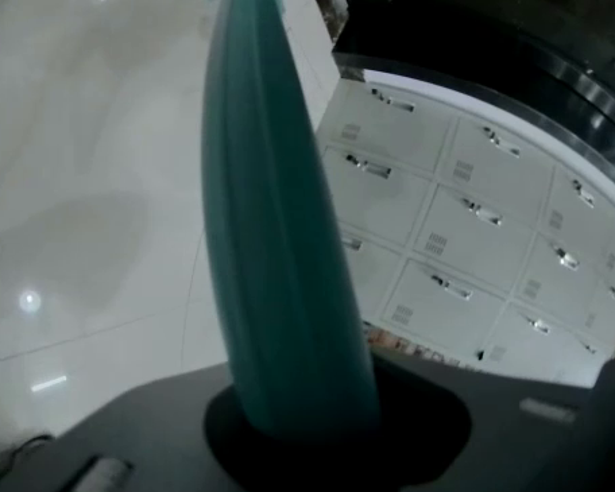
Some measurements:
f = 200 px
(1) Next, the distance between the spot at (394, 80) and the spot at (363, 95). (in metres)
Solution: About 0.124 meters apart.
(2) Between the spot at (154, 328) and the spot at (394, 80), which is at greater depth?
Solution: That's the spot at (394, 80).
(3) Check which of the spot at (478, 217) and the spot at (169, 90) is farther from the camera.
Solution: I'd go with the spot at (478, 217).
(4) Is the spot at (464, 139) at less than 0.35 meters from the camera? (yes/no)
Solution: no
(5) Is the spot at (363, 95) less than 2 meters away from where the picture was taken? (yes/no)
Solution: yes
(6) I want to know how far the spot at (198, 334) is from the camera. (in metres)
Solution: I'd estimate 0.552 meters.
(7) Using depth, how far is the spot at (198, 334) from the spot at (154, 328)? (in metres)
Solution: It comes to 0.174 meters.
